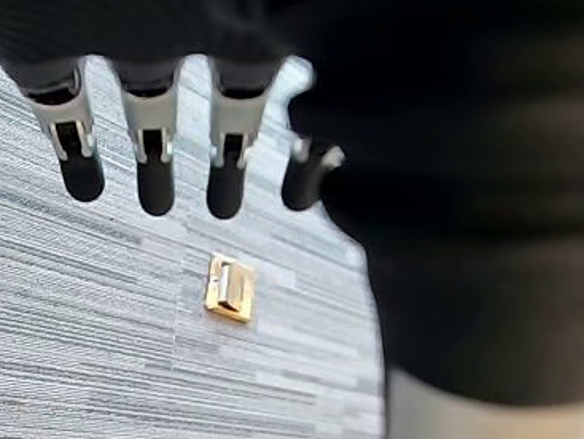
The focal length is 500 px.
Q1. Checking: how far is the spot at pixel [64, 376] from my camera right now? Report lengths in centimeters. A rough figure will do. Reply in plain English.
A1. Roughly 63 centimetres.

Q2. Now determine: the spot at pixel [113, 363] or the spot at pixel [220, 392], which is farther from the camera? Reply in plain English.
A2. I'd go with the spot at pixel [220, 392].

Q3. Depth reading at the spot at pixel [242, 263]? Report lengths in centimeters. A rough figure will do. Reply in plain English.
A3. 91 centimetres from the camera.

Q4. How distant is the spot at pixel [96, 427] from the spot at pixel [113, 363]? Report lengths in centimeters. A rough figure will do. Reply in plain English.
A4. That's roughly 9 centimetres.

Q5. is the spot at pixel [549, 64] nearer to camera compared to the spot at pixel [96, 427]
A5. yes

